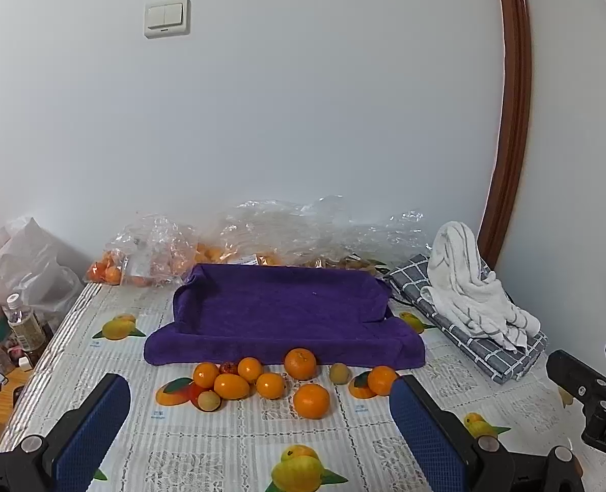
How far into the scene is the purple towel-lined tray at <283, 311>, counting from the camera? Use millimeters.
roughly 507 millimeters
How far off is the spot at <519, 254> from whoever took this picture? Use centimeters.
roughly 67.4 centimeters
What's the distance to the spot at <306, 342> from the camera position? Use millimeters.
roughly 399 millimeters
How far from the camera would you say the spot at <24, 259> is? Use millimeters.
roughly 437 millimeters
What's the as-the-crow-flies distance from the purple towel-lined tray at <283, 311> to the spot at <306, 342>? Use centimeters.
roughly 11.6 centimeters
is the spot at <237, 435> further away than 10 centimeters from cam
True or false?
true
